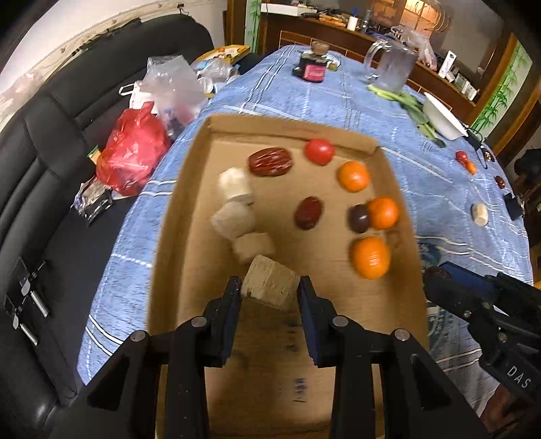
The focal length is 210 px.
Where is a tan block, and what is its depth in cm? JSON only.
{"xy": [269, 282], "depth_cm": 10.6}
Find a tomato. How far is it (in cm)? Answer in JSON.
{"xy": [318, 151], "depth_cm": 20.7}
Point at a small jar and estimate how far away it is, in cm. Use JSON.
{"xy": [310, 69], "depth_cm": 31.3}
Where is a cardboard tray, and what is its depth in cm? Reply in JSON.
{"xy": [269, 389], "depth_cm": 11.9}
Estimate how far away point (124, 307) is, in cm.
12.8
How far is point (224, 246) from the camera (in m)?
0.17
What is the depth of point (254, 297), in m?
0.10
